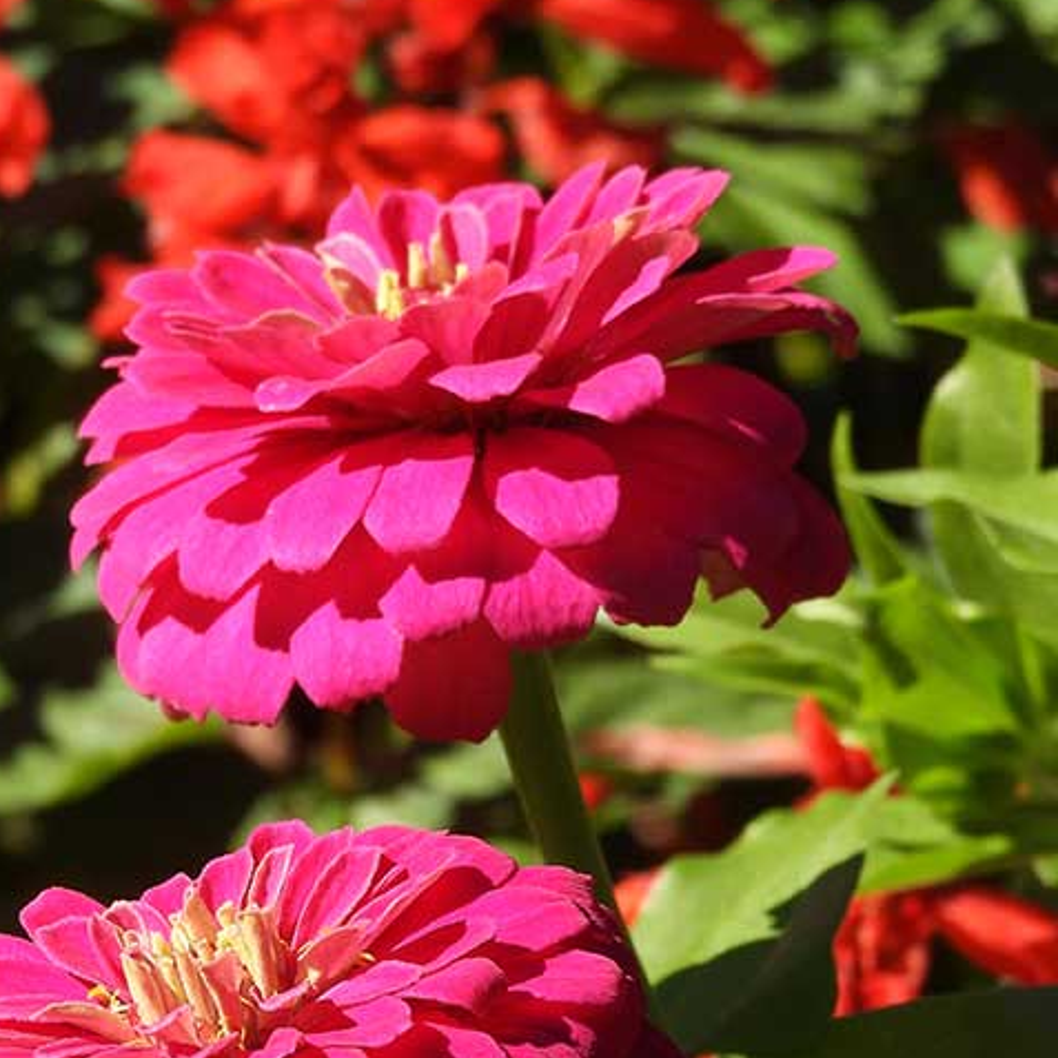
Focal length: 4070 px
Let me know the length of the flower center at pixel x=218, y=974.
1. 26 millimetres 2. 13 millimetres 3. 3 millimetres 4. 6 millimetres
1
